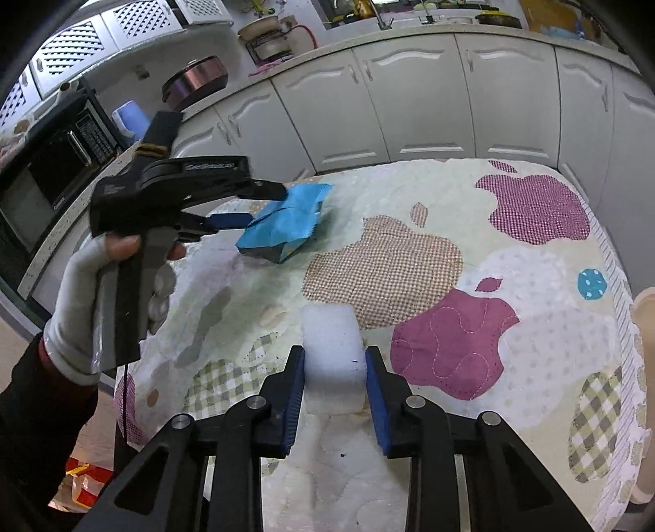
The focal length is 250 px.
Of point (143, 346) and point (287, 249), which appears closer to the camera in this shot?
point (287, 249)

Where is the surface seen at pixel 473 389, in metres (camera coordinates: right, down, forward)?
(0.081, 0.056, 0.119)

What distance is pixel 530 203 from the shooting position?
0.175 m

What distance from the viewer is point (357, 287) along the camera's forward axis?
0.635 ft

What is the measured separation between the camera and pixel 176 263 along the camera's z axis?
358 millimetres

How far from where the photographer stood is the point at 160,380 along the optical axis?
0.704 ft

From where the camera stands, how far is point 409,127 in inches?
38.45

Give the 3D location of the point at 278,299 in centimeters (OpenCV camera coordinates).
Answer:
(-4.5, 0.7, 21.8)

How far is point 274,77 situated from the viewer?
0.908 m

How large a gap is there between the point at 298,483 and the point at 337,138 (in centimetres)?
139.2

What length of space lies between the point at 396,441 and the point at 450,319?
107mm

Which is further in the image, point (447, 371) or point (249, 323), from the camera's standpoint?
point (249, 323)

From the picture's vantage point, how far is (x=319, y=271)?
0.716 feet

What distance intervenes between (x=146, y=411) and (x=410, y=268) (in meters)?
0.294

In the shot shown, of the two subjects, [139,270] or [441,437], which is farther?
[139,270]

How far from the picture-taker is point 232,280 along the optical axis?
0.263 metres

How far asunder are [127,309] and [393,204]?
0.250 metres
